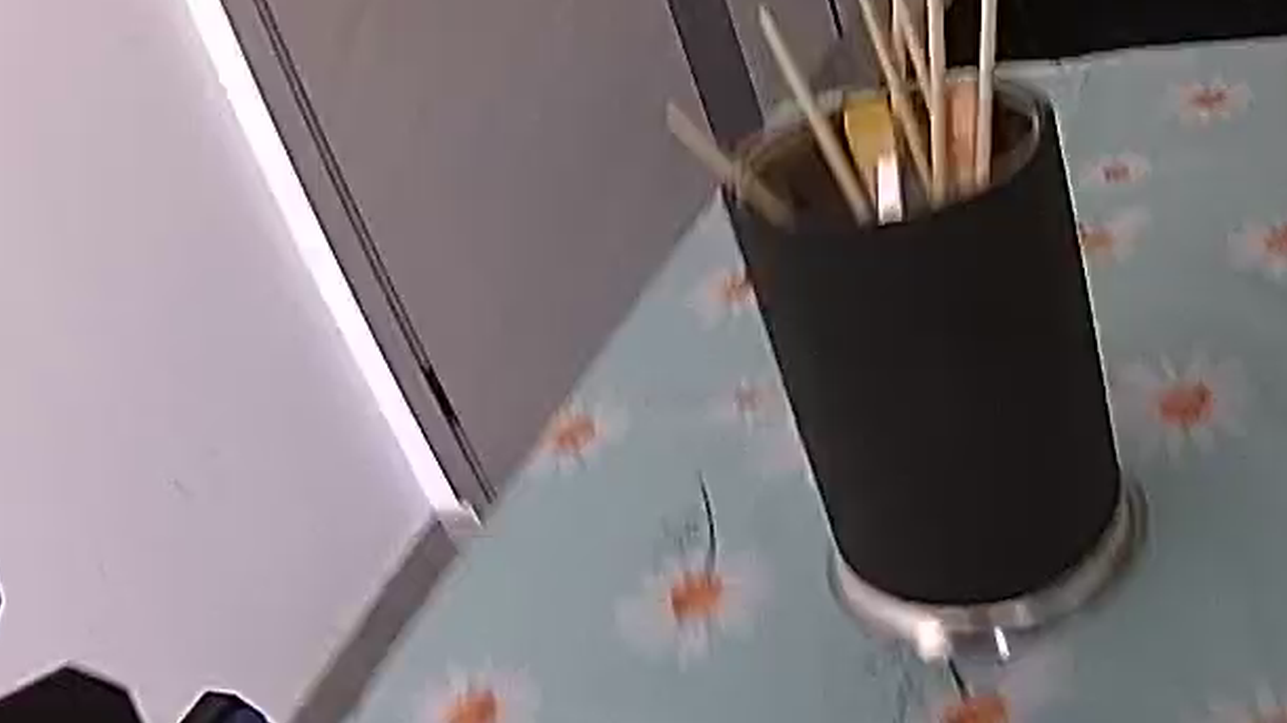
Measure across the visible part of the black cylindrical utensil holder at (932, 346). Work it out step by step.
Actual size ~ 9.9 cm
Opposite edges: (789, 391), (1093, 333)
Apparent size = sqrt((1093 - 789)**2 + (391 - 333)**2) = 309 px
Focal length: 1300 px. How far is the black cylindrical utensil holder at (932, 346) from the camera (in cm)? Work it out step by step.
Distance = focal length * actual size / apparent size = 1300 * 9.9 / 309 = 41.7 cm
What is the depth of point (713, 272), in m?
0.731
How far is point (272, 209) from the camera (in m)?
1.805
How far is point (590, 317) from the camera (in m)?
1.807
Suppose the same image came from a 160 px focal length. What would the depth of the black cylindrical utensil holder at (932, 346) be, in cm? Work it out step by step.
Distance = focal length * actual size / apparent size = 160 * 9.9 / 309 = 5.1 cm
